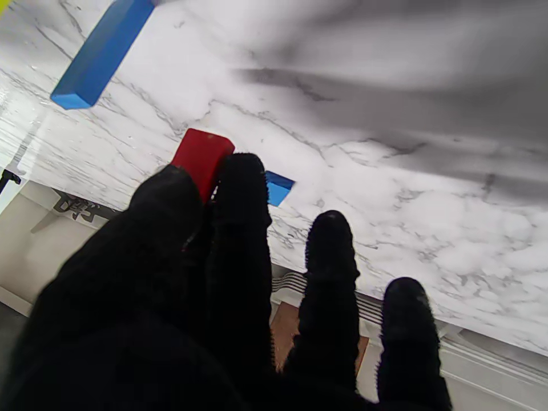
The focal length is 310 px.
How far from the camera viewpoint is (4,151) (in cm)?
51.7

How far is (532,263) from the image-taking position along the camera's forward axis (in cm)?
19.4

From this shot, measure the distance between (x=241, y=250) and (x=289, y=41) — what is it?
0.226 feet

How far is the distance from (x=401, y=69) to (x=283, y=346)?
59.9cm

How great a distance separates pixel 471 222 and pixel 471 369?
0.410 m

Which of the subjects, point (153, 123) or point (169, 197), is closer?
point (169, 197)

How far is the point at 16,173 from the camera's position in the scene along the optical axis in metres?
0.789

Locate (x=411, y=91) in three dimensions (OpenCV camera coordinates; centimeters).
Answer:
(4.3, -3.6, 10.6)

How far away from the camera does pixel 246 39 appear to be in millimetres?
107

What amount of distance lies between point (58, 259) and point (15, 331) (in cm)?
20.9

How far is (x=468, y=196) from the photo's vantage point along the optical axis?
152 mm

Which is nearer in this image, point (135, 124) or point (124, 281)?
point (124, 281)

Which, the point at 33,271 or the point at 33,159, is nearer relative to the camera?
the point at 33,159

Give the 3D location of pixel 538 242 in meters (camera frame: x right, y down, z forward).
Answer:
(0.131, 0.019, 0.169)

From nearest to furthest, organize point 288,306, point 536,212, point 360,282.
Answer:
point 536,212 → point 360,282 → point 288,306

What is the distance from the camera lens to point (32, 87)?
0.687ft

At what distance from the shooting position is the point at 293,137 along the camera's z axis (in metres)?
0.155

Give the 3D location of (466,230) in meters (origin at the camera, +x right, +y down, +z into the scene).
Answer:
(0.105, 0.014, 0.185)

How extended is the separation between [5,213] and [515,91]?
108.3cm

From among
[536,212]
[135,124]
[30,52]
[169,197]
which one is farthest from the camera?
[135,124]

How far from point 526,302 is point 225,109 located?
0.912 ft

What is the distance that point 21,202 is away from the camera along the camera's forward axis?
815mm

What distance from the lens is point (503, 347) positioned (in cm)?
46.5
